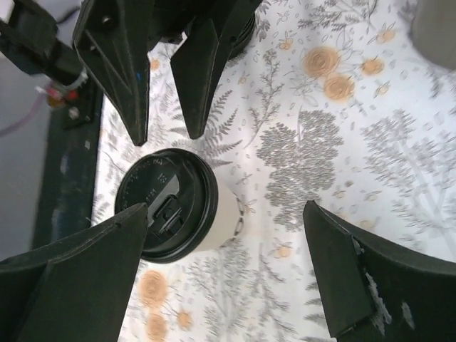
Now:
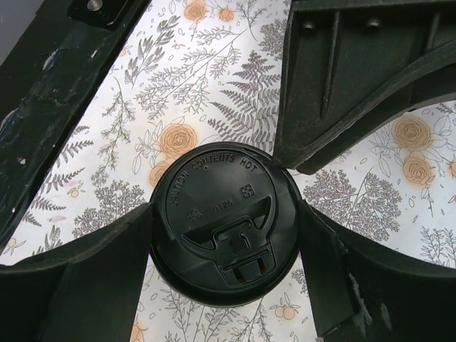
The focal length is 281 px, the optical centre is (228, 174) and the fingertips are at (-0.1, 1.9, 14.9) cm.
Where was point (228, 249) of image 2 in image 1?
[161, 220]
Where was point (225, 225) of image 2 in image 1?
[158, 206]
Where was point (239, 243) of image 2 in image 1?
[167, 213]
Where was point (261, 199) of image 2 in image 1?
[172, 179]
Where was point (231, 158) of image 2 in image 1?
[149, 163]
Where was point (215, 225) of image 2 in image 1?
[152, 209]
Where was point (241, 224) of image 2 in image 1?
[167, 201]
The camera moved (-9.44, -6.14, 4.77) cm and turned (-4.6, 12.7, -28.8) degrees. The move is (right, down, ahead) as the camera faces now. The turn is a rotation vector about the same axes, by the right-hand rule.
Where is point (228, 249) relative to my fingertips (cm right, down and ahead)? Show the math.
Same point in image 1: (161, 220)
Lens distortion: small
Corrected for the turn = (161, 220) rotated by (4.6, -12.7, 28.8) degrees = (84, 144)
Shift in x = 84 - 228 = -144 px
Pixels from centre = 84 - 228 = -144 px
Depth = (focal length * move right - pixels from centre * move ahead) / shift = (281 * (-9.44) - (-144) * 4.77) / (-144) = (-2652.64 - (-686.88)) / (-144) = -1965.76 / (-144) = 13.7 cm
Right of the camera = (x - centre x) * depth / focal length = (228 - 228) * 13.7 / 281 = 0.0 cm
Down from the camera = (y - centre y) * depth / focal length = (249 - 174) * 13.7 / 281 = 3.7 cm
Offset = (right, down, depth) - fingertips = (0.0, 3.7, 13.7) - (-0.1, 1.9, 14.9) = (0.1, 1.8, -1.2) cm
Between the fingers? yes
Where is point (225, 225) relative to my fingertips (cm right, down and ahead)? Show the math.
Same point in image 1: (158, 206)
Lens distortion: small
Corrected for the turn = (158, 206) rotated by (4.6, -12.7, 28.8) degrees = (88, 129)
Shift in x = 88 - 225 = -137 px
Pixels from centre = 88 - 228 = -140 px
Depth = (focal length * move right - pixels from centre * move ahead) / shift = (281 * (-9.44) - (-140) * 4.77) / (-137) = (-2652.64 - (-667.8)) / (-137) = -1984.84 / (-137) = 14.5 cm
Right of the camera = (x - centre x) * depth / focal length = (225 - 228) * 14.5 / 281 = -0.2 cm
Down from the camera = (y - centre y) * depth / focal length = (225 - 174) * 14.5 / 281 = 2.6 cm
Offset = (right, down, depth) - fingertips = (-0.2, 2.6, 14.5) - (-0.1, 1.9, 14.9) = (-0.1, 0.7, -0.4) cm
Between the fingers? yes
